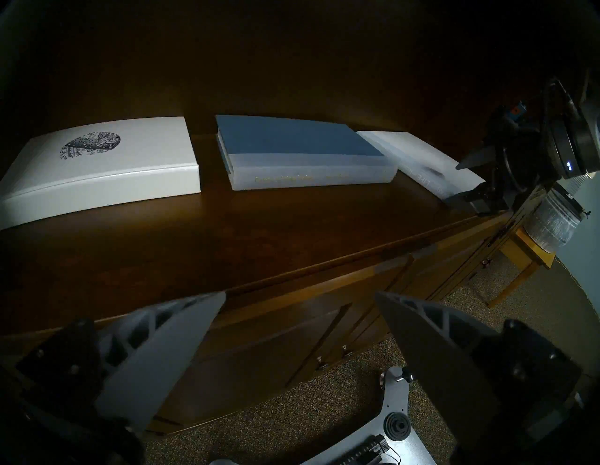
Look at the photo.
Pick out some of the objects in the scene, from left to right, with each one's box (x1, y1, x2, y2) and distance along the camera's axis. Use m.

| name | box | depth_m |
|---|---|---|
| wooden cabinet | [0, 135, 541, 434] | 0.198 |
| metal robot base | [210, 367, 435, 465] | 0.764 |
| blue book | [216, 115, 397, 190] | 0.268 |
| white book | [358, 131, 484, 200] | 0.392 |

